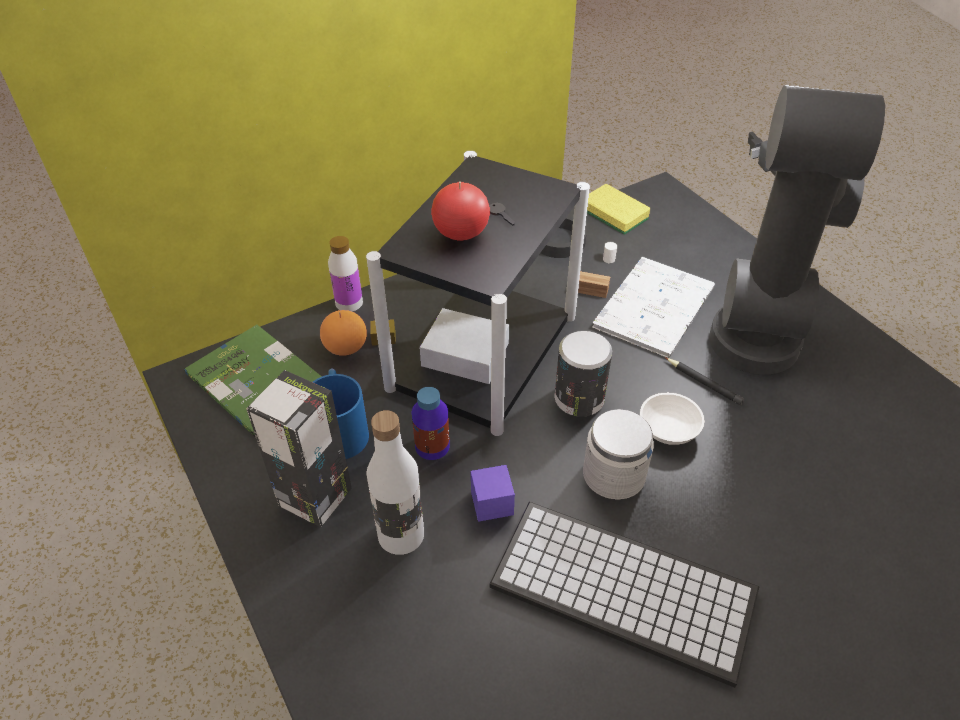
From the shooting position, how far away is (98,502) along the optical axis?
6.192 ft

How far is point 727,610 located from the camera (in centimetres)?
95.6

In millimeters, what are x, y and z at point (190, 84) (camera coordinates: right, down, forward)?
(-489, -465, 1366)

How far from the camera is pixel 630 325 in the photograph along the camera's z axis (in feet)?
4.26

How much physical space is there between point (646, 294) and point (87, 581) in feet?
4.37

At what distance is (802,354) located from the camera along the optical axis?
126.8 centimetres

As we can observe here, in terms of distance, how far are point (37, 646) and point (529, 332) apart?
4.003 feet

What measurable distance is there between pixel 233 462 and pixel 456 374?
0.34 meters

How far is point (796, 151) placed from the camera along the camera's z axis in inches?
39.31

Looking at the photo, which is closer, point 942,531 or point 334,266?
point 942,531

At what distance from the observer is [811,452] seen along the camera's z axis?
1.14 meters

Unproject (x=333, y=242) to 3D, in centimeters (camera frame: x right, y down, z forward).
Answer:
(-22.8, -18.3, 126.2)

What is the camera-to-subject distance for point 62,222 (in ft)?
8.63

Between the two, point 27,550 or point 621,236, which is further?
point 27,550

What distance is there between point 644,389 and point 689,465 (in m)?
0.15

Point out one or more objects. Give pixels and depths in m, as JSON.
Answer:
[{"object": "box", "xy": [459, 346], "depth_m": 1.202}]

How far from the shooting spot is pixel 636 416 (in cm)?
105.9

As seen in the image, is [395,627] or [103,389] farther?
[103,389]
